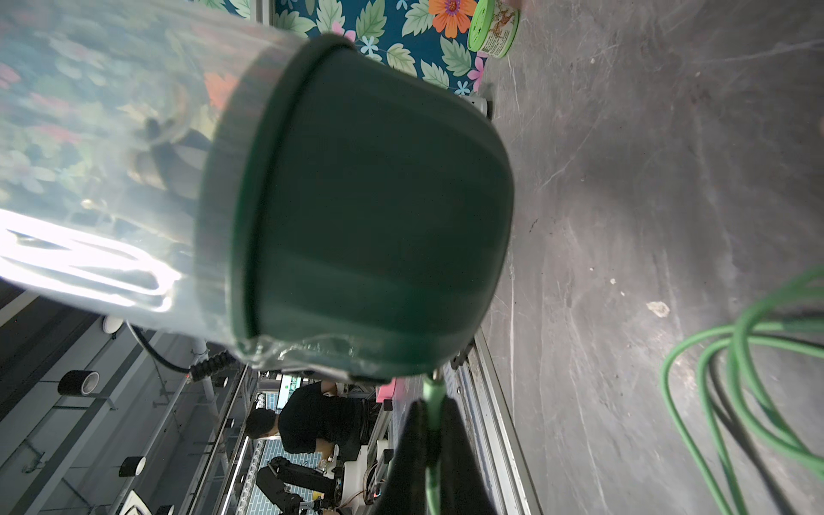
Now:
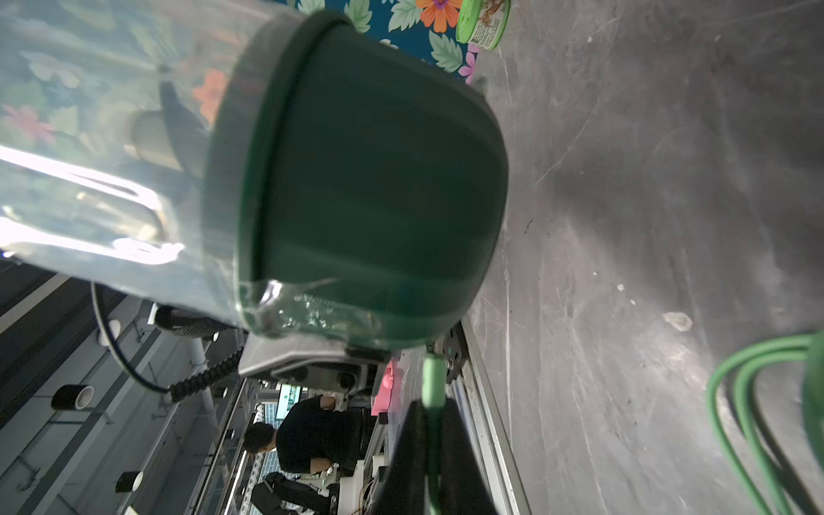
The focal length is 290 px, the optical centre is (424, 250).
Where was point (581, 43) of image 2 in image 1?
[584, 63]
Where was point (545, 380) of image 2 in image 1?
[546, 362]
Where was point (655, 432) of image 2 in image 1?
[637, 400]
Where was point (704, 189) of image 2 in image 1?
[683, 200]
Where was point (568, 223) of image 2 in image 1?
[569, 225]
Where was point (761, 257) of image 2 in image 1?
[723, 257]
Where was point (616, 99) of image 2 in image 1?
[613, 117]
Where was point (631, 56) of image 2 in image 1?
[628, 81]
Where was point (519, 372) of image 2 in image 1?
[522, 356]
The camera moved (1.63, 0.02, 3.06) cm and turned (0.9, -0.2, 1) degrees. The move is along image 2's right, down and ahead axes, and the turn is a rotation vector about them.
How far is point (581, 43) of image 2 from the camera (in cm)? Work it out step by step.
Match in image 1: (584, 63)
Lens distortion: small, but non-square pixels can throw off triangulation
Estimated depth ≈ 24.7 cm
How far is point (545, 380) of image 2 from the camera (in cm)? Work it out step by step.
Match in image 1: (546, 362)
Lens distortion: small, but non-square pixels can throw off triangulation
Estimated depth ≈ 23.4 cm
